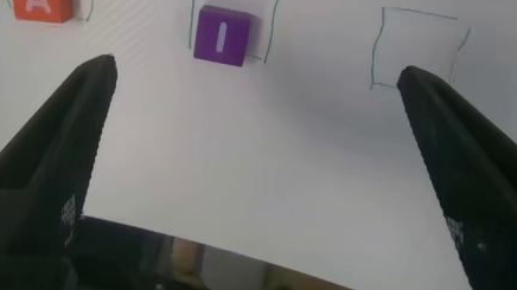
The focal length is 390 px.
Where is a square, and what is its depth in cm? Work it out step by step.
Position in the image: (423, 38)
Edge pixels: (374, 46), (456, 58)
Apparent size = sqrt((456 - 374)**2 + (58 - 46)**2) = 83 px
Real size ~ 4.9 cm
Distance from the camera = focal length * real size / apparent size = 390 * 4.9 / 83 = 23.0 cm
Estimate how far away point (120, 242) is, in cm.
38.9
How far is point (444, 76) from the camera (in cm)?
23.1
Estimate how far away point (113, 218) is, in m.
0.30
